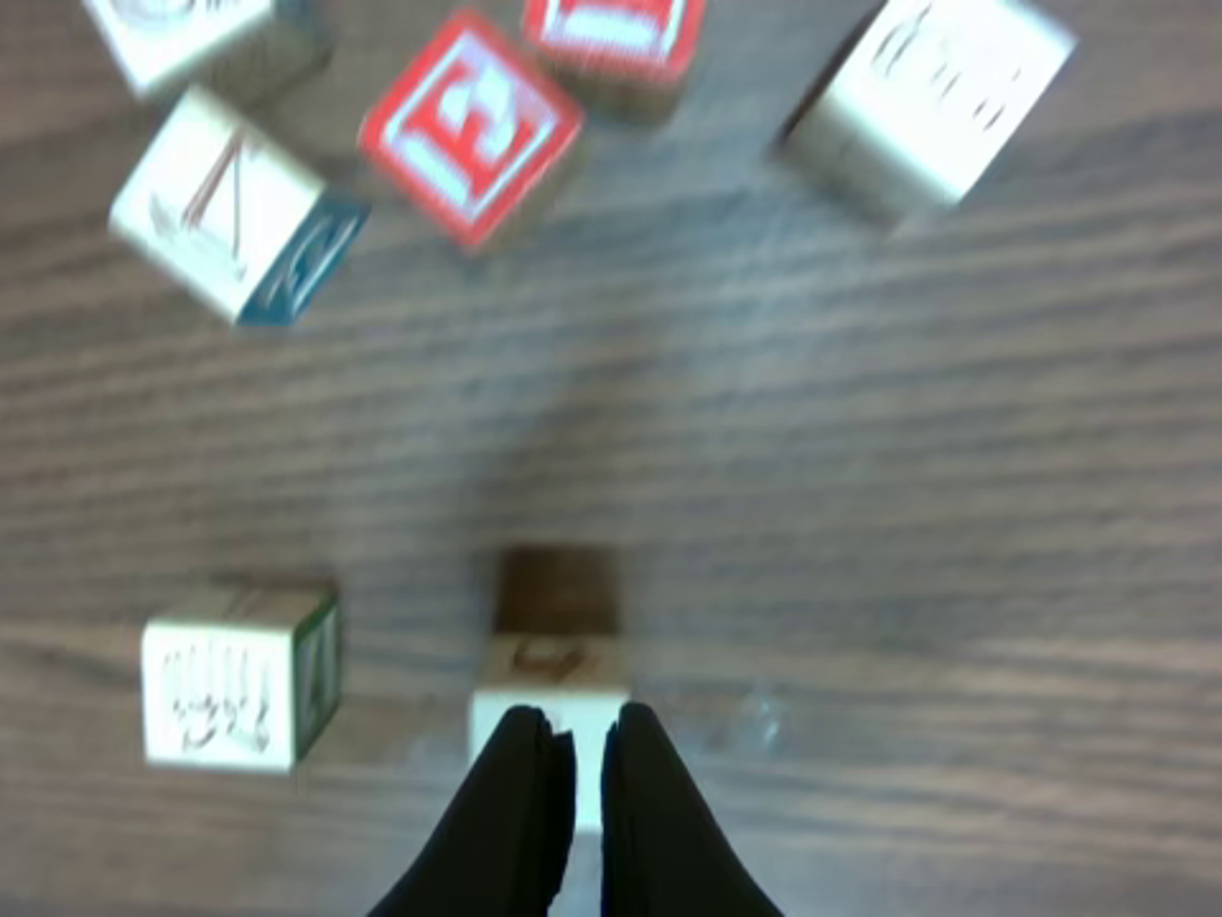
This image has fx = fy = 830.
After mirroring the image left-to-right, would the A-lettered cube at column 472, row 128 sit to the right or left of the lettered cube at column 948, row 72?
right

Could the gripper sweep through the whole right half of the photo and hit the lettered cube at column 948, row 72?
yes

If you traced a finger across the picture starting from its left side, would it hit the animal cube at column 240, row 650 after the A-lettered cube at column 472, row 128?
no

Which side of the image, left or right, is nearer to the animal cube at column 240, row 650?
left

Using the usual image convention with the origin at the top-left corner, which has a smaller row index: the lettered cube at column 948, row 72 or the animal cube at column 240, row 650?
the lettered cube

